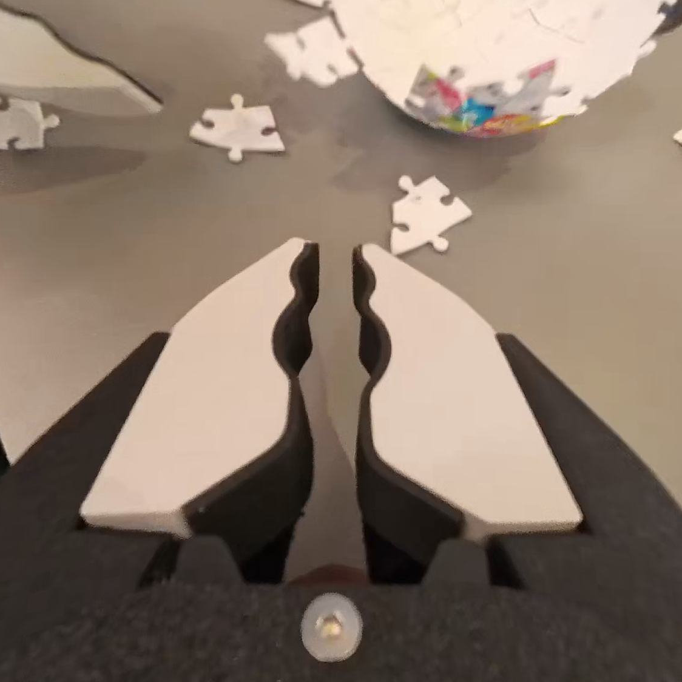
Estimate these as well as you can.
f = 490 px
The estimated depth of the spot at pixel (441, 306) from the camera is ten centimetres.
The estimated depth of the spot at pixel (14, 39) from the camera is thirteen centimetres.
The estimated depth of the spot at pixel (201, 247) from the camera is nineteen centimetres.
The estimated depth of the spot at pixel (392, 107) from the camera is twenty-two centimetres.
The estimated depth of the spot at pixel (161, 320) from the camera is eighteen centimetres.
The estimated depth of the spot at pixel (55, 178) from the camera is nineteen centimetres.
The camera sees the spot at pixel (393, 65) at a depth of eighteen centimetres.
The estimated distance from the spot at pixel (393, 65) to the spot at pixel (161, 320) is thirteen centimetres.
